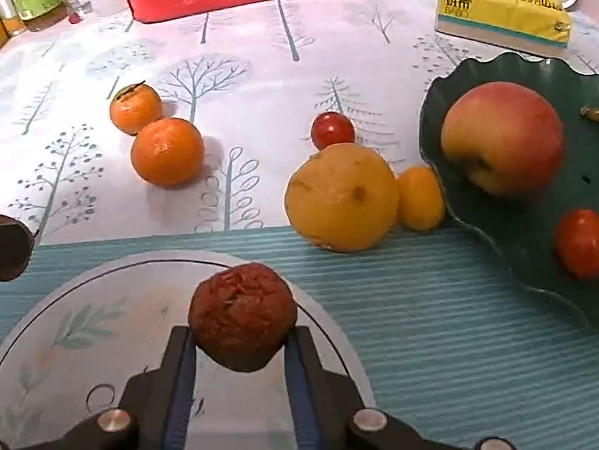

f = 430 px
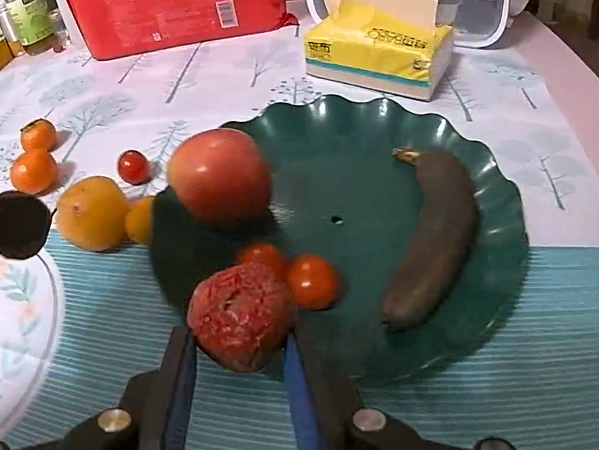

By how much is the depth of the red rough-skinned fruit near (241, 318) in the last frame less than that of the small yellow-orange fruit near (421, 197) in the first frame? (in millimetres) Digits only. 91
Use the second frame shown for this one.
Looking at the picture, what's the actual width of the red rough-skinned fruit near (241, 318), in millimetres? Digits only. 28
